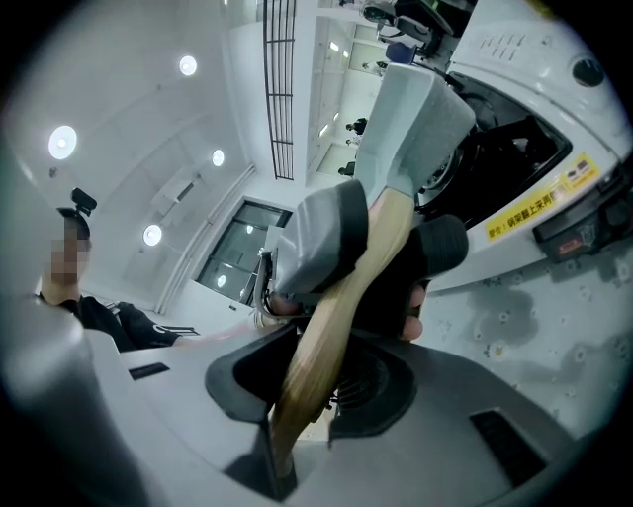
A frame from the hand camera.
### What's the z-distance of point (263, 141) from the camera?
Approximately 454.9 cm

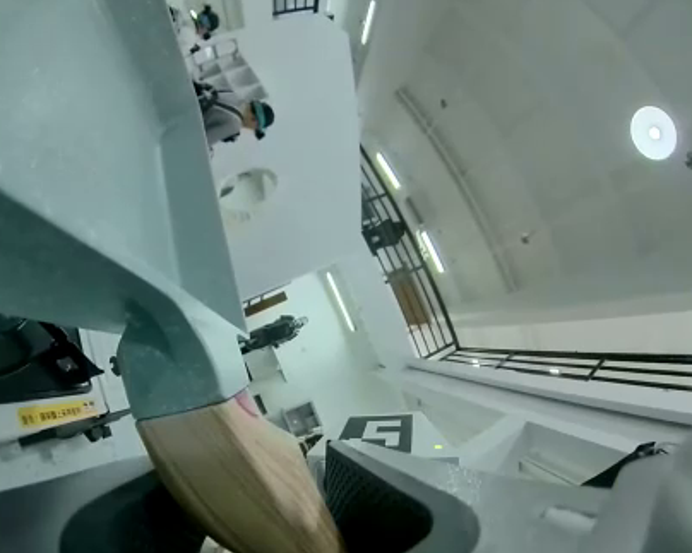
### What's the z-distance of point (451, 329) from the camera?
Approximately 456.5 cm

